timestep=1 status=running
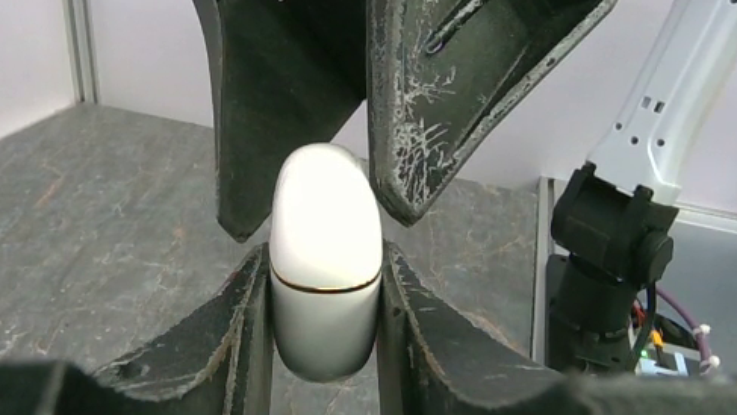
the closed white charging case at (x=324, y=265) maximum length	2.0 inches
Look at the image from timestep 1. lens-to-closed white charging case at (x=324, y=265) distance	4.4 inches
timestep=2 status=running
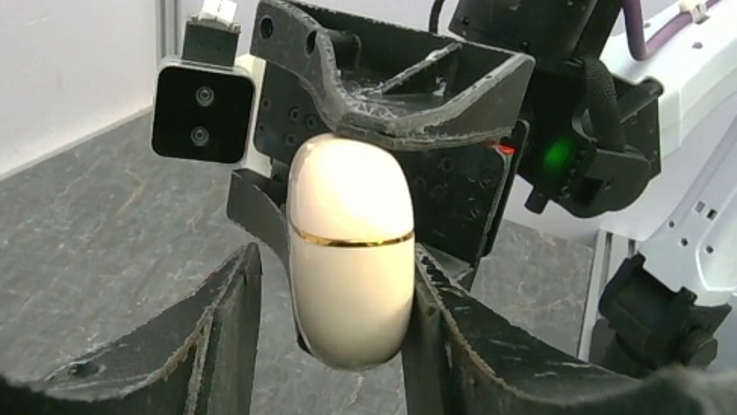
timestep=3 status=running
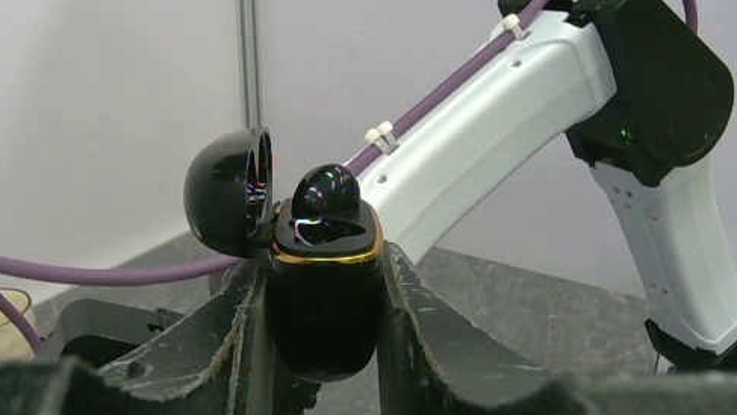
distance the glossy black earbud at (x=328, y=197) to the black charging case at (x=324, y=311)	1.0 inches
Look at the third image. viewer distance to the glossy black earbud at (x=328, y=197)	5.3 inches
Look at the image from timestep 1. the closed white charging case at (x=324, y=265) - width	0.9 inches
